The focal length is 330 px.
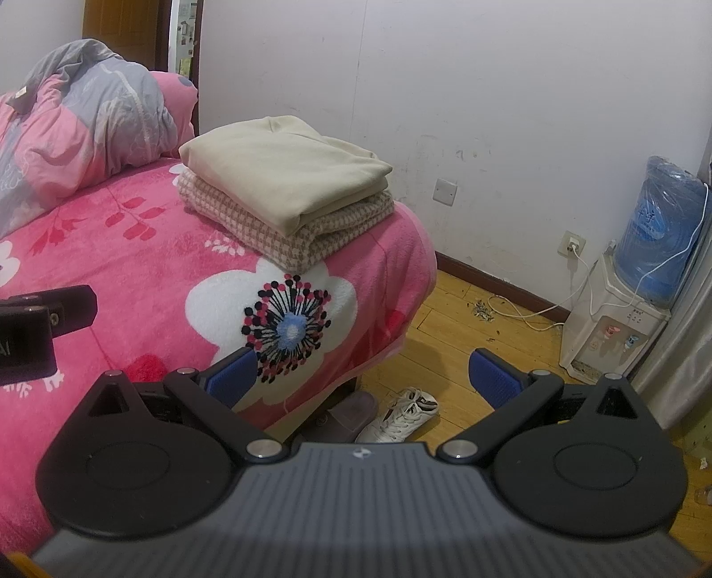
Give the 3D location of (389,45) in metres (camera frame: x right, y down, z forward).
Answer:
(0.105, -0.861, 1.029)

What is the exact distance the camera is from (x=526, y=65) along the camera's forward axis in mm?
823

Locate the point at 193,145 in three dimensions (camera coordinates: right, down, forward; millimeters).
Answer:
(-230, -175, 386)

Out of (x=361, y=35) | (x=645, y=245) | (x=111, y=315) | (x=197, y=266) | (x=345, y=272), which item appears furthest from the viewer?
(x=361, y=35)

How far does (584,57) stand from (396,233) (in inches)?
36.49

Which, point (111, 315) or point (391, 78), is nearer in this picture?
point (111, 315)

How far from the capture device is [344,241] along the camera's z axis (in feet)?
1.46

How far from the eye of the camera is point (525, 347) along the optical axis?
1.01m

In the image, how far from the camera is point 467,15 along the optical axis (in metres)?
0.83

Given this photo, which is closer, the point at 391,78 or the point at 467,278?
the point at 391,78

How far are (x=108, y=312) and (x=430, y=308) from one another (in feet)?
3.26

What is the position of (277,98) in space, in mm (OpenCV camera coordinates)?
(-407, -849, 1405)

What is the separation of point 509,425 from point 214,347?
11.58 inches

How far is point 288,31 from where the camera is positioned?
1.20 metres

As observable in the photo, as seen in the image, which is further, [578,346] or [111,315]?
[578,346]

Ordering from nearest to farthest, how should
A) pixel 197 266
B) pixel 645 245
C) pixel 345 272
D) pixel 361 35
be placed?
pixel 197 266, pixel 345 272, pixel 645 245, pixel 361 35

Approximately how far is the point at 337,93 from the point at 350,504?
1437mm

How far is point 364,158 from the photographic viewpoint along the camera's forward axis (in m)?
0.47

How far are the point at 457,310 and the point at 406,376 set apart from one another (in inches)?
14.64

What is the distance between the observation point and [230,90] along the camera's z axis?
154.9cm

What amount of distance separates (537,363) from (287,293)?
92.7cm

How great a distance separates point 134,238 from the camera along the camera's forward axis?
41.3 cm

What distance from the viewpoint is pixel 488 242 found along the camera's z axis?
1.18 meters
